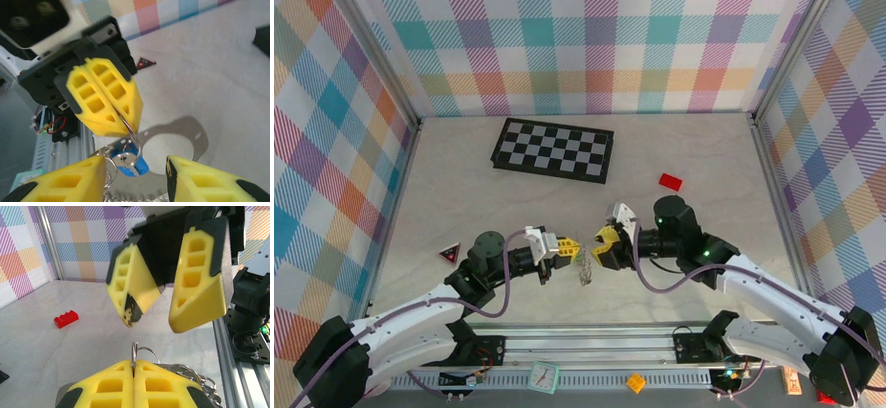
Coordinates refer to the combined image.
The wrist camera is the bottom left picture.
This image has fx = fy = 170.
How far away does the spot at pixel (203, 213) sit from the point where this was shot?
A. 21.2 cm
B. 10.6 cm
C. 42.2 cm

B

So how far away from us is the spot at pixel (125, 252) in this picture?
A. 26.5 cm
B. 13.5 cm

B

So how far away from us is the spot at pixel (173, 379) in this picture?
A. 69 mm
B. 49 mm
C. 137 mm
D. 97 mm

A

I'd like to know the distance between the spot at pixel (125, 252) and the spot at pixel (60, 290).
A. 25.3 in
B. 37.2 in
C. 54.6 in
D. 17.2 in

A

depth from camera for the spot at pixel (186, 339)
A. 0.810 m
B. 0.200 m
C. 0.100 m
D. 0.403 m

D

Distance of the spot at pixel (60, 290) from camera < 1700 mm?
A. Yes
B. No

A

